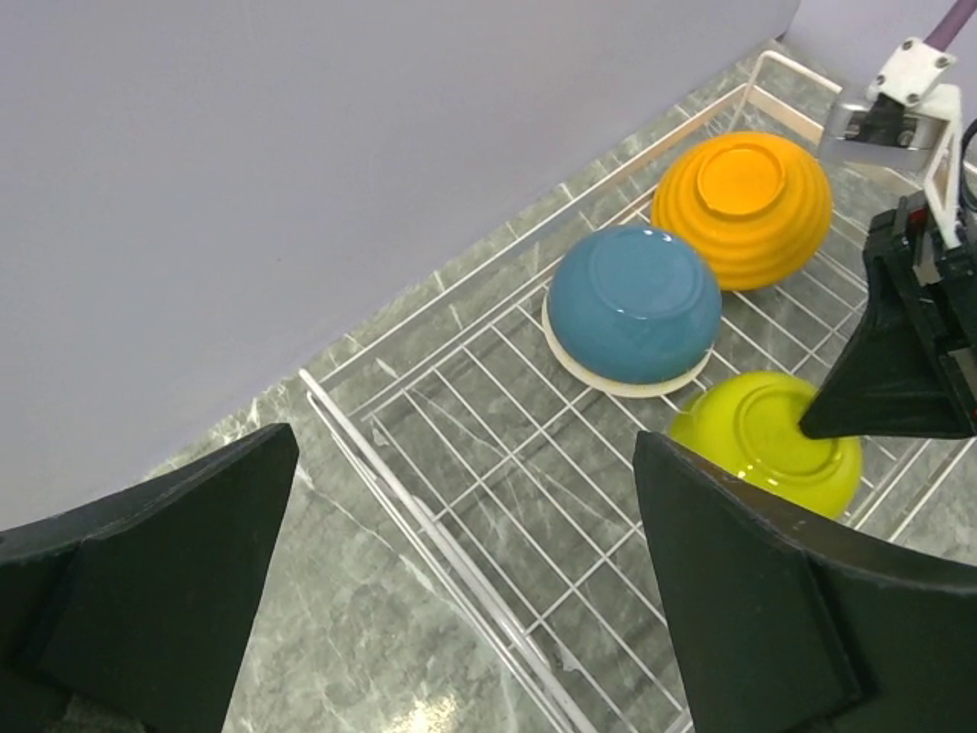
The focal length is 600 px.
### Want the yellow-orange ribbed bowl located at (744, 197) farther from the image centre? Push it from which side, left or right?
left

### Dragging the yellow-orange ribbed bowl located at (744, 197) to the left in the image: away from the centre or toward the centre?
toward the centre

